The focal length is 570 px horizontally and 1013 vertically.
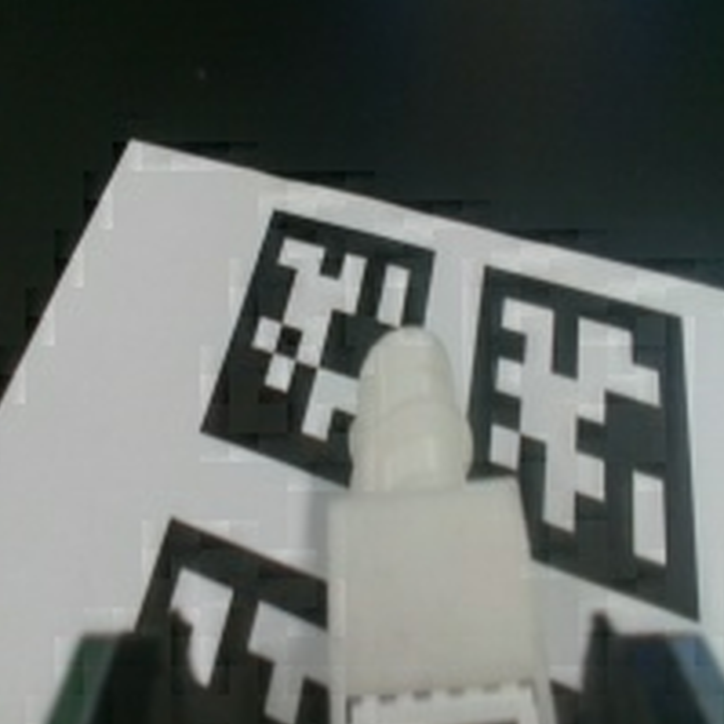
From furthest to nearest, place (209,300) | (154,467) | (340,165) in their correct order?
(340,165)
(209,300)
(154,467)

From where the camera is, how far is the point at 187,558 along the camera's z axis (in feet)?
0.403

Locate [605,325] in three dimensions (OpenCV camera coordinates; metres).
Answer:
(0.060, -0.005, 0.144)

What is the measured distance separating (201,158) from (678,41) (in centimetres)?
15.6

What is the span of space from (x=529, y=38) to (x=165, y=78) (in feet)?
0.406

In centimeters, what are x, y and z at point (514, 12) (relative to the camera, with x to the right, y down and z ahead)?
(5.3, -6.9, 20.3)

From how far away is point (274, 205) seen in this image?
6.58 inches

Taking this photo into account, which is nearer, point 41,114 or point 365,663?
point 365,663

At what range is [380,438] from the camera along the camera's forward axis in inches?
4.04

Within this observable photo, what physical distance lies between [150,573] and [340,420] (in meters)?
0.046

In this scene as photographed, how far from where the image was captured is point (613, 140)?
0.173 metres

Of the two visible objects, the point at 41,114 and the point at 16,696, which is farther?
the point at 41,114

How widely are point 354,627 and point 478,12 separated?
0.157m

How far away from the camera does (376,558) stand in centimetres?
8.7

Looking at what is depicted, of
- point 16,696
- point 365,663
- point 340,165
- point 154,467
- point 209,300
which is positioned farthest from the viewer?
point 340,165

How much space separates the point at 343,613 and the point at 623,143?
0.432ft

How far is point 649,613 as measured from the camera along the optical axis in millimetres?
114

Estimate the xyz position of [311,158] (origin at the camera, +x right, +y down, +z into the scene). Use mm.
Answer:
(-16, -35, 175)

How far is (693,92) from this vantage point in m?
0.181

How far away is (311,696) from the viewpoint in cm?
11.0

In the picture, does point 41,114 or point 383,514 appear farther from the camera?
point 41,114

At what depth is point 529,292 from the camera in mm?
149

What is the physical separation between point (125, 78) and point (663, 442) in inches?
6.89
